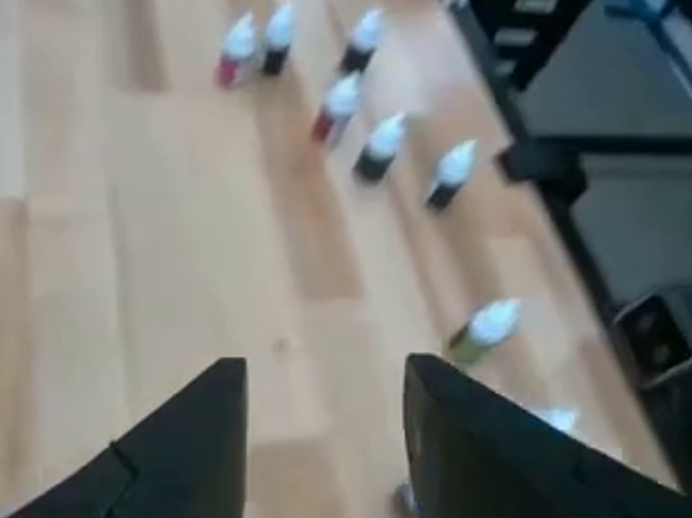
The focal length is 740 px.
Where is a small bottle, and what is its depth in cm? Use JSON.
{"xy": [453, 168], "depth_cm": 43.0}
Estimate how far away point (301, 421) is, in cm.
35.6
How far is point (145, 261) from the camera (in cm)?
38.5
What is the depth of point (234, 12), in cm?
51.3
